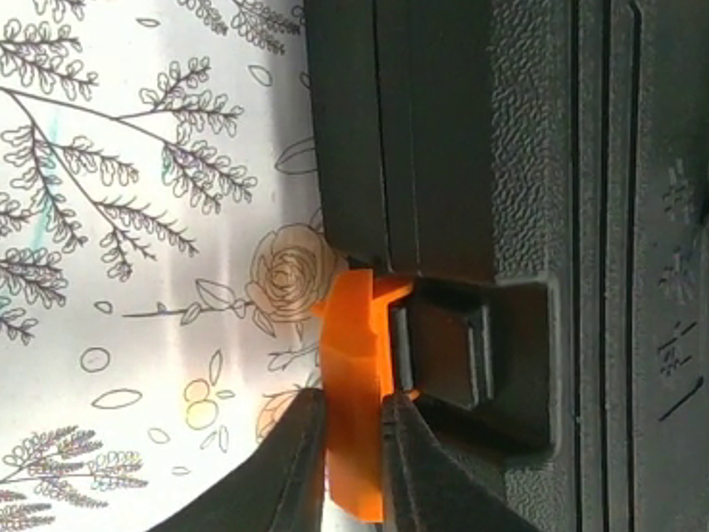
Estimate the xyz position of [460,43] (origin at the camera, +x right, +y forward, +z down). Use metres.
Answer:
(0.019, 0.140, -0.041)

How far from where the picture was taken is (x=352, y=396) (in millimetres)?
139

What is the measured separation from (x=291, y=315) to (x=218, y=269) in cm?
2.6

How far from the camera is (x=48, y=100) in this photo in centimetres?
14.7

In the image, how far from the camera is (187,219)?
0.559ft

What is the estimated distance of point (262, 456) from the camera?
0.343ft

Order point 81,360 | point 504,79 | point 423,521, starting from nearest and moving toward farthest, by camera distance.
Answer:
point 423,521
point 504,79
point 81,360

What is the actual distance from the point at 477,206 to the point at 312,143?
5.8cm

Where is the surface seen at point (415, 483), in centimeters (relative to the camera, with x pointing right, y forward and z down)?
(0.8, 9.4, 2.8)

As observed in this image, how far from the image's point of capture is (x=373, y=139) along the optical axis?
162 mm

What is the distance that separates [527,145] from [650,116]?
4.6 centimetres

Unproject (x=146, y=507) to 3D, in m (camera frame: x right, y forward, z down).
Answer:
(-0.050, 0.176, 0.058)

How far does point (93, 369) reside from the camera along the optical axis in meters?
0.162

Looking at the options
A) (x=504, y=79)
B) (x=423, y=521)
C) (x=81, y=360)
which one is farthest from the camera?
(x=81, y=360)

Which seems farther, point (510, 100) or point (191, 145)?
point (191, 145)

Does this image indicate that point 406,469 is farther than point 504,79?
No

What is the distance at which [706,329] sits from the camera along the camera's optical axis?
212mm

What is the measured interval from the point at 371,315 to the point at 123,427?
0.066 meters

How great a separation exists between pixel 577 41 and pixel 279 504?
0.345 ft

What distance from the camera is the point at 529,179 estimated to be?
0.473 feet

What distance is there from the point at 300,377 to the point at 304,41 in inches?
3.37

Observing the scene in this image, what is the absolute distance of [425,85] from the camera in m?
0.148

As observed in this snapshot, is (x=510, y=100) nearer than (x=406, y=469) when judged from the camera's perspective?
No
